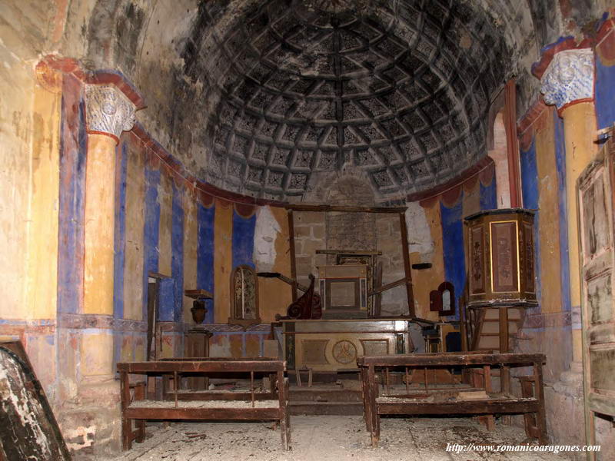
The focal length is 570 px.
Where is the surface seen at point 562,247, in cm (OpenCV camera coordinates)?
(332, 22, 739)

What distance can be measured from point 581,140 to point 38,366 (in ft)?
22.1

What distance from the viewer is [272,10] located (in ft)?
36.6

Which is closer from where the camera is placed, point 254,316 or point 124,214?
point 124,214

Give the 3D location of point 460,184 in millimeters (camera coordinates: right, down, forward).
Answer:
(3353, -1017, 12383)

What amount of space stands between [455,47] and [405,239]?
179 inches

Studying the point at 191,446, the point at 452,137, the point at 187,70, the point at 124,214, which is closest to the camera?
the point at 191,446

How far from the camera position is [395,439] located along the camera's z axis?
7.09 m

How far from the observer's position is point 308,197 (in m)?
14.4

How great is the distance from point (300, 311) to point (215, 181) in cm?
349

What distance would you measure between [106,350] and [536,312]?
592 centimetres

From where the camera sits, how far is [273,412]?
646 cm

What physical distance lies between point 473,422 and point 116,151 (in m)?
6.51

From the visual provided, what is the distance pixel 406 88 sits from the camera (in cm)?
1273

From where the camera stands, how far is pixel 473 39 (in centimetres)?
1010

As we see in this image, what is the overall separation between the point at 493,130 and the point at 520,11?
236 centimetres

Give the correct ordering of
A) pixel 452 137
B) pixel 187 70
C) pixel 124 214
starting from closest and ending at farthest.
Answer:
pixel 124 214 → pixel 187 70 → pixel 452 137

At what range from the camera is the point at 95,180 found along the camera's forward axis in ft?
24.1

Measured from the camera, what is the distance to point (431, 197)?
13.5m

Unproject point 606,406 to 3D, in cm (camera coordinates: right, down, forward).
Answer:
(229, 135, 433)

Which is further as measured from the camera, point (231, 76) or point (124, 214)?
point (231, 76)

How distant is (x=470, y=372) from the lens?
29.5 ft

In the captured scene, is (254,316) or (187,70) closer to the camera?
(187,70)
